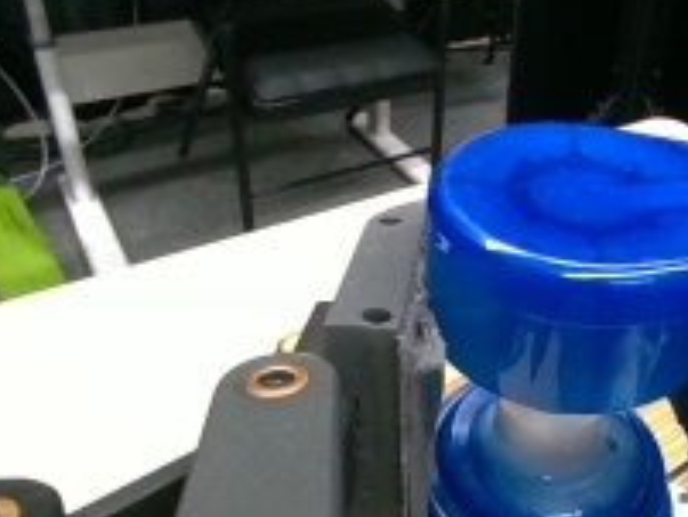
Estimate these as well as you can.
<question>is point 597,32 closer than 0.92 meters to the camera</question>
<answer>no</answer>
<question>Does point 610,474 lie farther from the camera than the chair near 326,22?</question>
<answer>no</answer>
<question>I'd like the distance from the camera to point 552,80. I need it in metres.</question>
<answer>1.54</answer>
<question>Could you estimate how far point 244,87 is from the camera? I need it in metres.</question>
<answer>1.31</answer>
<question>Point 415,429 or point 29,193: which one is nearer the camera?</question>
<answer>point 415,429</answer>
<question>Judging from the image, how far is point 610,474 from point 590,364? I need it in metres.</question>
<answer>0.03</answer>
